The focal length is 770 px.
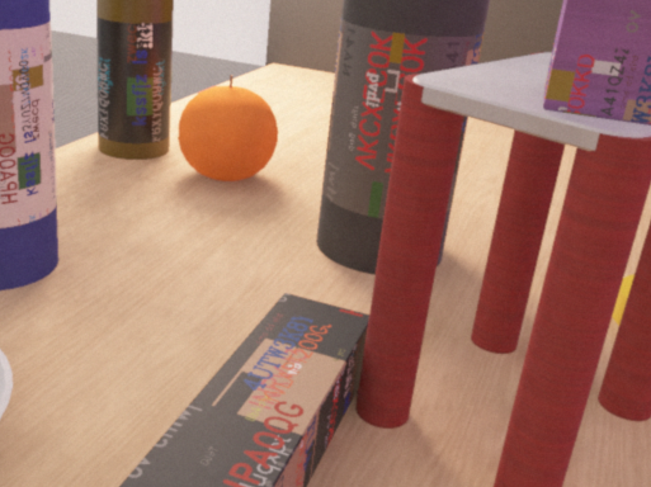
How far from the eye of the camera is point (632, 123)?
27.3cm

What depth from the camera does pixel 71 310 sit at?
42.7 cm

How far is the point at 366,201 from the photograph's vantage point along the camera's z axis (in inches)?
19.39

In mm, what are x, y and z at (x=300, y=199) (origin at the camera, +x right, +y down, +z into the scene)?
(-21, -35, 618)

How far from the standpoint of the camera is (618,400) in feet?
1.30

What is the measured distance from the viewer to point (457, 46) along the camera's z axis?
1.496 feet

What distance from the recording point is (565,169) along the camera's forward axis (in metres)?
0.76

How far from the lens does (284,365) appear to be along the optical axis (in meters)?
0.34

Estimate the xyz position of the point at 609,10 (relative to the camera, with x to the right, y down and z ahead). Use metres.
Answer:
(0.093, -0.076, 0.261)

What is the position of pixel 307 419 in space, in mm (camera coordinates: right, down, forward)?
(-7, 69, 305)

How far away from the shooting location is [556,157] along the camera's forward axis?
0.39m

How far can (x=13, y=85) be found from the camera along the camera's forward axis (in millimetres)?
395

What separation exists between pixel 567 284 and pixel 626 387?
135 mm
